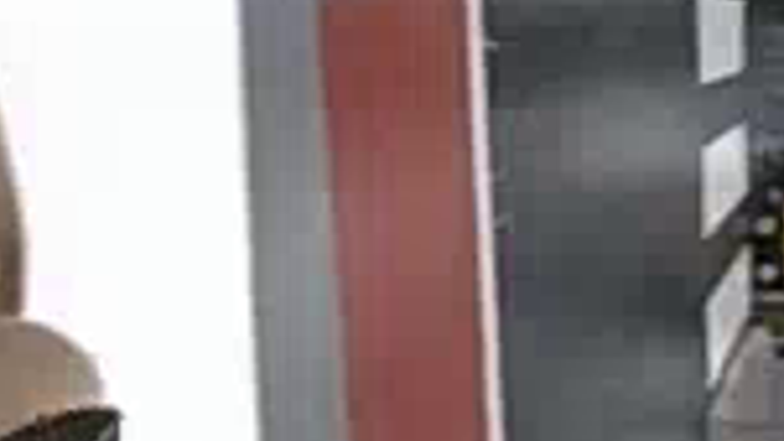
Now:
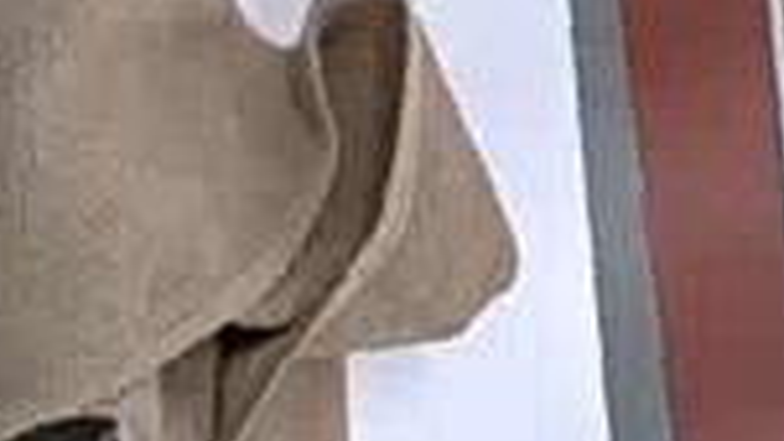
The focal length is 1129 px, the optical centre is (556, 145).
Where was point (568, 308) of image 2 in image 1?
[224, 357]
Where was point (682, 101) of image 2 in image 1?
[377, 133]
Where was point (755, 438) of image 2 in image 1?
out of view
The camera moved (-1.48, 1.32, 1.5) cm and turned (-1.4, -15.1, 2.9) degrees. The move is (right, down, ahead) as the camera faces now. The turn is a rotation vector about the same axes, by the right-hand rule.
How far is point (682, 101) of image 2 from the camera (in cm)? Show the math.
In image 1: (377, 133)
Lens distortion: small
Corrected for the turn = (377, 133) rotated by (1.4, 15.1, -2.9) degrees = (675, 107)
Disparity in x = 675 − 682 = -7 px, too small to triangulate
Depth ≈ 252.9 cm
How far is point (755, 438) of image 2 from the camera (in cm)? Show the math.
In image 1: out of view, so can't triangulate
Depth ≈ 279.4 cm
